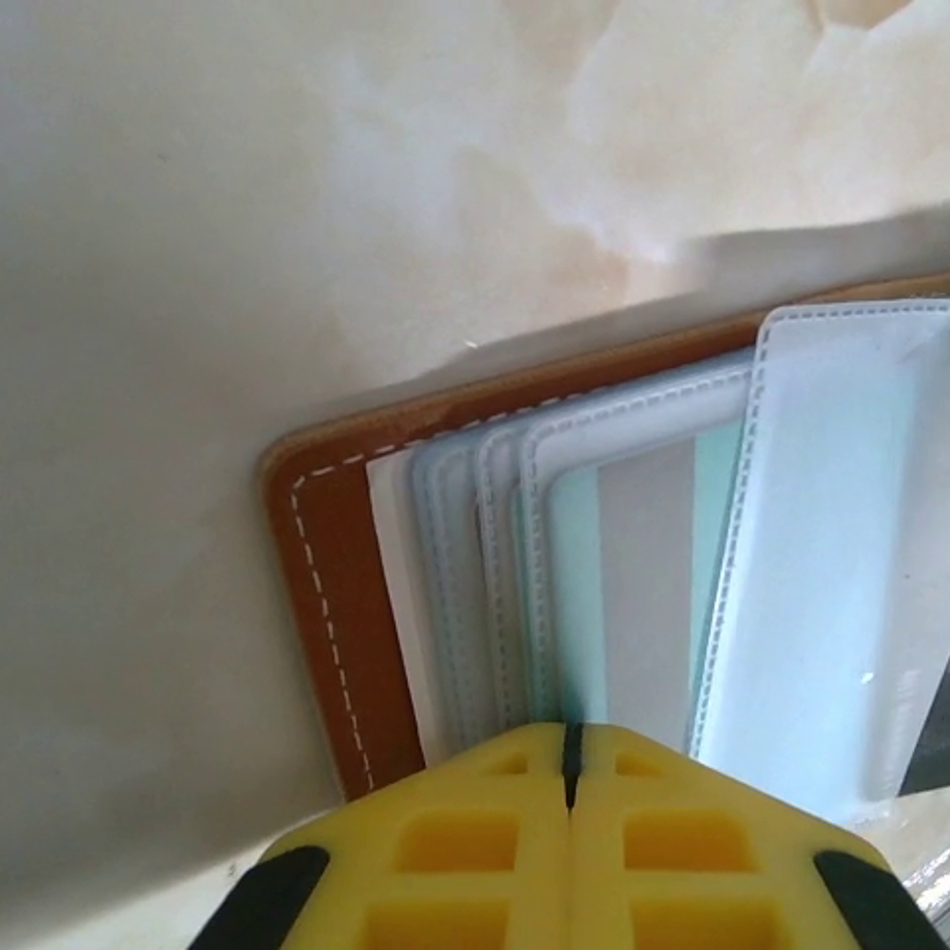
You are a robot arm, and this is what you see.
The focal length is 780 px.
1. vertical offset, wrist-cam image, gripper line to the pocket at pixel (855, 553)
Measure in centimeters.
Offset is 1.5 centimetres up.
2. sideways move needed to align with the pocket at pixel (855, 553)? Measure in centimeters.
Looks like 4.0 centimetres right.
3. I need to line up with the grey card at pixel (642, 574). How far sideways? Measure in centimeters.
Something like 0.8 centimetres right.
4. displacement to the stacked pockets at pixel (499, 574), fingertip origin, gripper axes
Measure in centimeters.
You'd move 0.8 centimetres left, 2.7 centimetres up and 0.0 centimetres forward.
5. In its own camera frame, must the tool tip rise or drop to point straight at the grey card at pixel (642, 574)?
Camera frame says up.
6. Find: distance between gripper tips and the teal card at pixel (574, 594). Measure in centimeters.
The gap is 2.3 centimetres.
